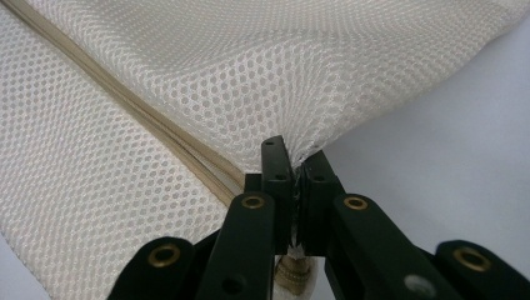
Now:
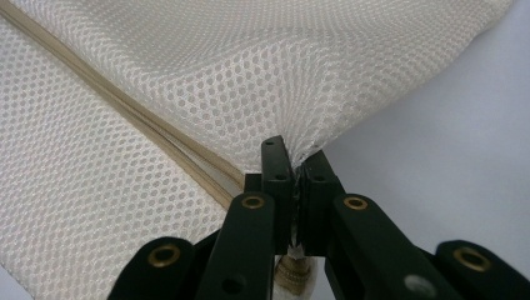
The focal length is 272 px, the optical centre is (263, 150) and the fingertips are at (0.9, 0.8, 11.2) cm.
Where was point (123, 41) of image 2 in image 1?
[131, 40]
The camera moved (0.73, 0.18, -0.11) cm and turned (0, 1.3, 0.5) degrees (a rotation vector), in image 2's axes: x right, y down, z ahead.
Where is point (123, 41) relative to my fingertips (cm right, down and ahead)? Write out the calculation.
In image 1: (131, 40)
Lens distortion: small
Corrected for the turn = (131, 40) rotated by (0, -1.3, -0.5) degrees = (122, 40)
Parallax in x = 122 - 123 = -1 px, too small to triangulate
Depth by eye: about 14.4 cm
Right of the camera = (x - centre x) * depth / focal length = (123 - 263) * 14.4 / 272 = -7.4 cm
Down from the camera = (y - centre y) * depth / focal length = (41 - 150) * 14.4 / 272 = -5.8 cm
Offset = (right, down, depth) - fingertips = (-7.4, -5.8, 14.4) - (0.9, 0.8, 11.2) = (-8.3, -6.6, 3.2) cm
Would closing now pinch that exact spot? no
